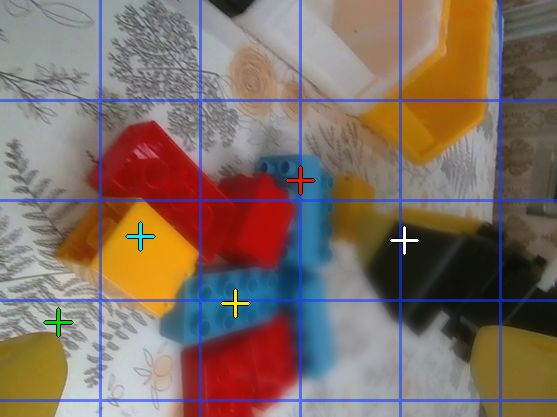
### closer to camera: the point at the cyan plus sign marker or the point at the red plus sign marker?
point at the cyan plus sign marker

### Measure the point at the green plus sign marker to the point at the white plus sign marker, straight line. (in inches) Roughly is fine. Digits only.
7

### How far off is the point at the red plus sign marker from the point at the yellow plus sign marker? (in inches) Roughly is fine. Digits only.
3

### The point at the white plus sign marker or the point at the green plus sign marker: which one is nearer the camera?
point at the green plus sign marker

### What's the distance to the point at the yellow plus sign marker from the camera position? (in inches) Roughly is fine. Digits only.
8

